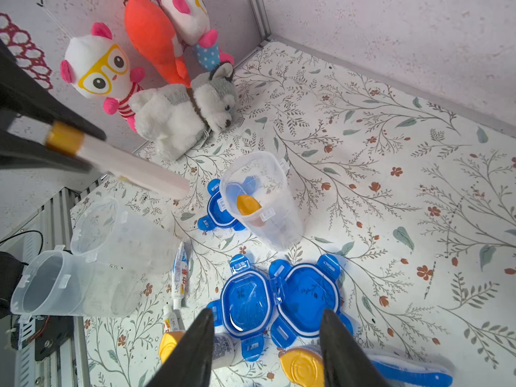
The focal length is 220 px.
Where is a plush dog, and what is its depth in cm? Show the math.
Position in the image: (177, 111)
Edges: (137, 132), (235, 98)
Apparent size = √((235 − 137)² + (132 − 98)²) = 104 px
Actual size ≈ 21.0 cm
Depth = focal length × actual size ÷ apparent size = 220 × 21.0 ÷ 104 = 44.4 cm
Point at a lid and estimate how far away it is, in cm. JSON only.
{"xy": [301, 362], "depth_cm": 17.9}
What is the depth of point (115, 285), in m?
0.364
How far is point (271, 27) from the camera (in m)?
0.682
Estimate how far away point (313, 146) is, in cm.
42.5
